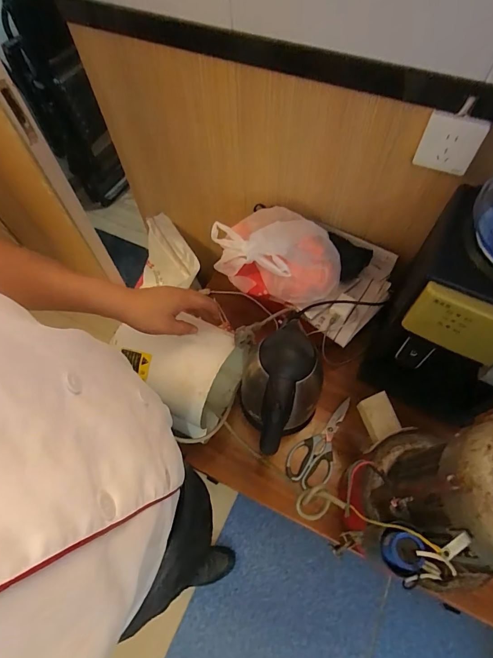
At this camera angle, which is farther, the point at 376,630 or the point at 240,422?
the point at 376,630

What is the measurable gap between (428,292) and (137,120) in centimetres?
78.6

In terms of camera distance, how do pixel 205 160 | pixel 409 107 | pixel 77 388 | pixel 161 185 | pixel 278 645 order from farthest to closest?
pixel 278 645 > pixel 161 185 > pixel 205 160 > pixel 409 107 > pixel 77 388

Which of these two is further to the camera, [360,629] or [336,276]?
[360,629]

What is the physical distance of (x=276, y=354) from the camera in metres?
0.590

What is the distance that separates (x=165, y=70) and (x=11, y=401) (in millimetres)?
754

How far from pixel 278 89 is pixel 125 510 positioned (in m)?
0.698

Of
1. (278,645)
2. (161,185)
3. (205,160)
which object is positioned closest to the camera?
(205,160)

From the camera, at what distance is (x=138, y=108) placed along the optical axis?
0.835m

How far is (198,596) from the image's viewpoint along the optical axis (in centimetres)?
122.6

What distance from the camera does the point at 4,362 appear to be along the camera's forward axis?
0.759ft

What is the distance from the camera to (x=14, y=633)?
6.87 inches

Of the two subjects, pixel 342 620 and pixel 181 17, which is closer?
pixel 181 17

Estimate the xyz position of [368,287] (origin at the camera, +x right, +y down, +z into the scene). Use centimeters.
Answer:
(27.4, -9.3, 79.2)

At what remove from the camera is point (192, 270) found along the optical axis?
1131 mm

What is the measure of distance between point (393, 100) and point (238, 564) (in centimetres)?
141.2

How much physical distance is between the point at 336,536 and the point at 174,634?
0.867m

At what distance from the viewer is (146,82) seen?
2.491 ft

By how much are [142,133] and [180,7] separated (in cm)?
36.1

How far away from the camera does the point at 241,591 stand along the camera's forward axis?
48.44 inches

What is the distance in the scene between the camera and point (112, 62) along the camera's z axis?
2.458 feet

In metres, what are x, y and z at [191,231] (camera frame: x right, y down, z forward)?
(-0.174, -0.306, 1.113)

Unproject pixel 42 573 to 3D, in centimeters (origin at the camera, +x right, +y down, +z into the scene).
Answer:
(-10.9, 13.0, 19.4)
